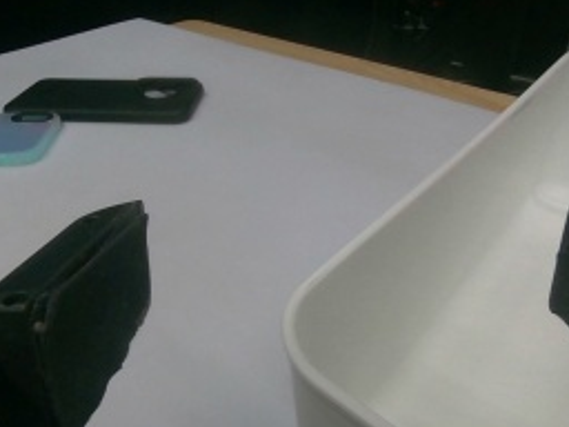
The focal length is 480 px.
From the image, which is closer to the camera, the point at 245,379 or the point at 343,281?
the point at 343,281

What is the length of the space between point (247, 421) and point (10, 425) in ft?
0.47

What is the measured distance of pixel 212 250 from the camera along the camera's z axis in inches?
11.11

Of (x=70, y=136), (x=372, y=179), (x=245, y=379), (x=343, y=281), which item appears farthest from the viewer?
(x=70, y=136)

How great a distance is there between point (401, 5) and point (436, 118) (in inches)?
61.04

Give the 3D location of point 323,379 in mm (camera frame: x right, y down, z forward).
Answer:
(8, 35, 103)

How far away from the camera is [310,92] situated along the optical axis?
0.47 m

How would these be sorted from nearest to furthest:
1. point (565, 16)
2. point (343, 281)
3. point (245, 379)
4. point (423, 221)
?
point (343, 281) → point (423, 221) → point (245, 379) → point (565, 16)

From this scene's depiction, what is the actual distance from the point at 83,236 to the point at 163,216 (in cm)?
23.3

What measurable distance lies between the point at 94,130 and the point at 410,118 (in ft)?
0.89

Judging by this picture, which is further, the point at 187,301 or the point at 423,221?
the point at 187,301

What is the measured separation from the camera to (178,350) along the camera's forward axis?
22.7cm

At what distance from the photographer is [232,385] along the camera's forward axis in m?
0.21

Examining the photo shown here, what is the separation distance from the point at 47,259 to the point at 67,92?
1.402 ft

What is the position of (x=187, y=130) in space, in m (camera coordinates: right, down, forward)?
(-0.080, -0.070, 0.405)

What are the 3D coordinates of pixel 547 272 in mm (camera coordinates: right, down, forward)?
(144, 32, 258)

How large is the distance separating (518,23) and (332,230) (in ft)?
5.19

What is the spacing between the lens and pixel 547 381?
206 millimetres

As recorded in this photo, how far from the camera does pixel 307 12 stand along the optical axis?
5.028 ft

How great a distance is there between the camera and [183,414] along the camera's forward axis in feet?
0.66

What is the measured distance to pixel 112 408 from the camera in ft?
0.67

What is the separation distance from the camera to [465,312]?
0.779ft
